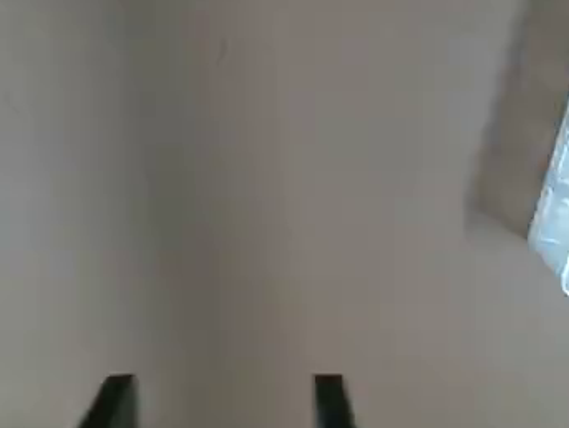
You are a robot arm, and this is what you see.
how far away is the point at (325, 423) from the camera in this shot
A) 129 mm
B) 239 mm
A) 129 mm
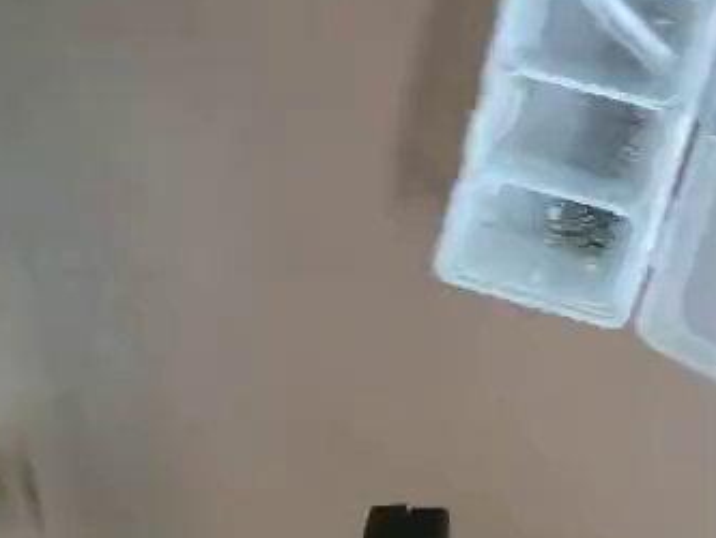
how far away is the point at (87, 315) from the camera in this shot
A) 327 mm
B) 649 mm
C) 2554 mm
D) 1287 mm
B) 649 mm
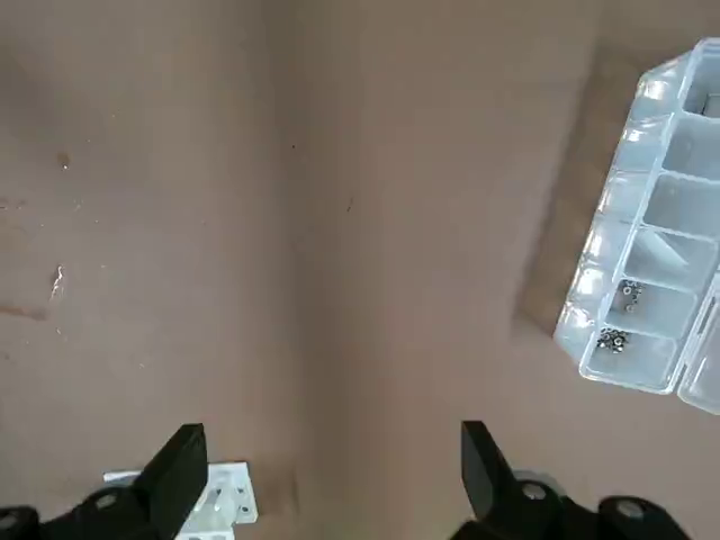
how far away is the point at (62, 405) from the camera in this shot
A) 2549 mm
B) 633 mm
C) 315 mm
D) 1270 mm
B) 633 mm
